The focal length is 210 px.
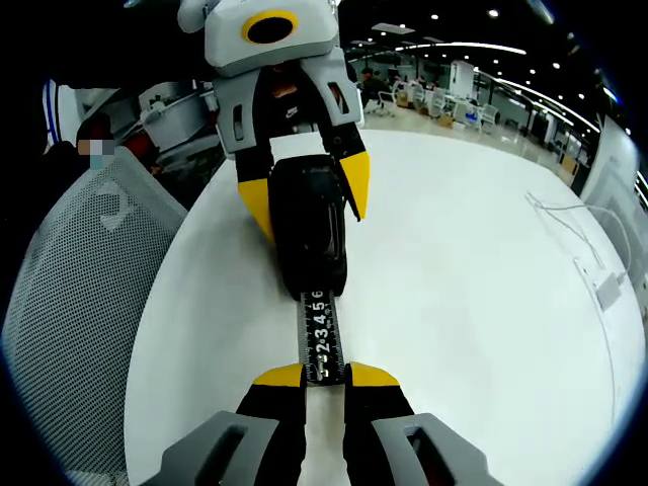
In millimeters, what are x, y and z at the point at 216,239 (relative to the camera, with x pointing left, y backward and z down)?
(114, -202, -20)

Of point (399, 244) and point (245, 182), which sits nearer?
point (245, 182)

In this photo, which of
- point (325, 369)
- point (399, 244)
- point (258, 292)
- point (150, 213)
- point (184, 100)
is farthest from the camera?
point (184, 100)

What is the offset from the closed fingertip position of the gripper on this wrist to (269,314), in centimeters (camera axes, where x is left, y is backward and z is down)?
(4.4, -2.2, -2.2)

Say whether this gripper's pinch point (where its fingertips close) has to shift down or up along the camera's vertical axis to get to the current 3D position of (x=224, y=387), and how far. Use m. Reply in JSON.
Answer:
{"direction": "down", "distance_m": 0.024}

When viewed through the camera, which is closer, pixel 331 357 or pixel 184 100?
pixel 331 357

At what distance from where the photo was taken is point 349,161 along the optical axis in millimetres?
130

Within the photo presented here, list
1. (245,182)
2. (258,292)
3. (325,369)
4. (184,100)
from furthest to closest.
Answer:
(184,100) → (258,292) → (245,182) → (325,369)

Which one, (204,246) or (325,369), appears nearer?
(325,369)

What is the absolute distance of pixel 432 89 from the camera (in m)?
2.661

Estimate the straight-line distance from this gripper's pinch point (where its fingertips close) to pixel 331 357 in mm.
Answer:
9

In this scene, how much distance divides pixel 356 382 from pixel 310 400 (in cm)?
4.8

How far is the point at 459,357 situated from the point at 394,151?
331 millimetres

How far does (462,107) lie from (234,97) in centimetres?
442.8

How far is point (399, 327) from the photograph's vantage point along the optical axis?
13.5 centimetres

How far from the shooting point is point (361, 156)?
0.427 feet

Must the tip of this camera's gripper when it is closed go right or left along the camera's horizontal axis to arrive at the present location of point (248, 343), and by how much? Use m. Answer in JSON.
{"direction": "left", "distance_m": 0.057}

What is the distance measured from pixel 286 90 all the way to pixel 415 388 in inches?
9.04

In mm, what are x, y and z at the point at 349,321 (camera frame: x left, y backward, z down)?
(-16, -141, 43)

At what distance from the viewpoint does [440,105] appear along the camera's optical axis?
105.56 inches

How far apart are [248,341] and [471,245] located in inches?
8.32

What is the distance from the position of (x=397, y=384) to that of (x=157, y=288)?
22.1 cm

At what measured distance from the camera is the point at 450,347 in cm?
12.0

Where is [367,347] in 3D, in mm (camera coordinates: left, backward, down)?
(-27, -128, 57)

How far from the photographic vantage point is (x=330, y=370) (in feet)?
0.367

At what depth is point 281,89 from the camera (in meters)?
0.126

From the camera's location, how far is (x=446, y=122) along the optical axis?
268.8cm
